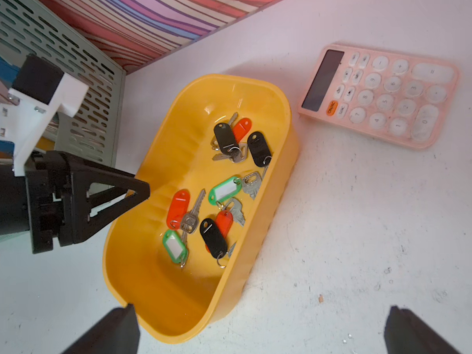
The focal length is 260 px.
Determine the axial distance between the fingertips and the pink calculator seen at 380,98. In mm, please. 206 mm
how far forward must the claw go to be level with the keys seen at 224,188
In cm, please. 22.6 cm
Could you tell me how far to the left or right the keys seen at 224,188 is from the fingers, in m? 0.055 m left
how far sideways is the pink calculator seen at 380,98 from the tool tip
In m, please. 0.113 m right
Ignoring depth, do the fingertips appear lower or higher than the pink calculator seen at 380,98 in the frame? lower
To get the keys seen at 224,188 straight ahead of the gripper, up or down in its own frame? down
